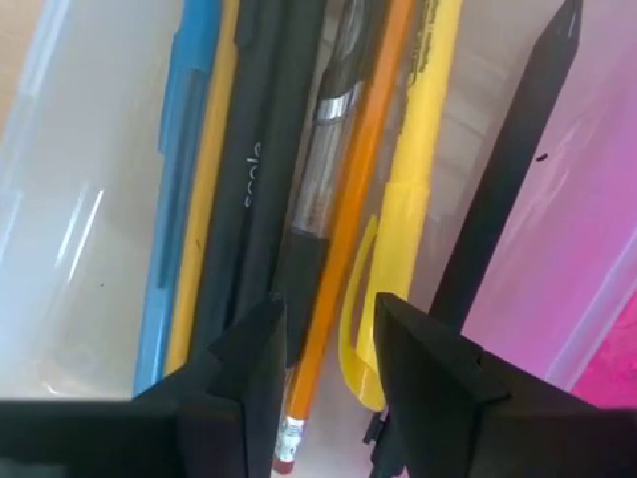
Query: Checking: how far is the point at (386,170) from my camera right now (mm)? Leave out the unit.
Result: 117
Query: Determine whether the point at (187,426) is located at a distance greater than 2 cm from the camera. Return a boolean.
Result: True
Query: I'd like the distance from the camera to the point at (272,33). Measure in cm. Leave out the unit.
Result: 10.8
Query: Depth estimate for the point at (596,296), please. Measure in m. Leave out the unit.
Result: 0.132
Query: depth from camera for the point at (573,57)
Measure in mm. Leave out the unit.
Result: 112
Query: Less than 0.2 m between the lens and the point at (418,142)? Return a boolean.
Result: True
